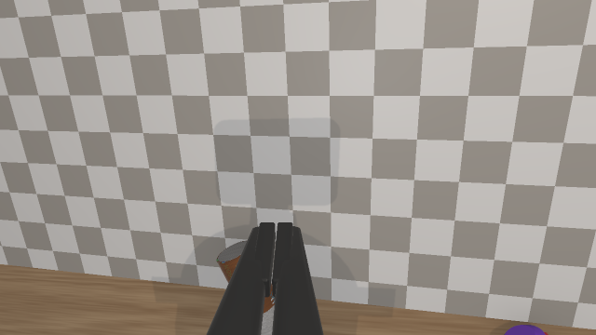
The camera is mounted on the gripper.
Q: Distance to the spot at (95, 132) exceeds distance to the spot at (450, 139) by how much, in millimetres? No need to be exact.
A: Taking the spot at (450, 139) as the reference, the spot at (95, 132) is farther away by 35mm.
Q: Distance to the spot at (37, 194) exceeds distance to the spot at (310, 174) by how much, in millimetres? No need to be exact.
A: Taking the spot at (310, 174) as the reference, the spot at (37, 194) is farther away by 38mm.
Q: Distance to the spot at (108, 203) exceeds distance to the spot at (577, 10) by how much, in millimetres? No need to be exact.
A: Taking the spot at (577, 10) as the reference, the spot at (108, 203) is farther away by 72mm.
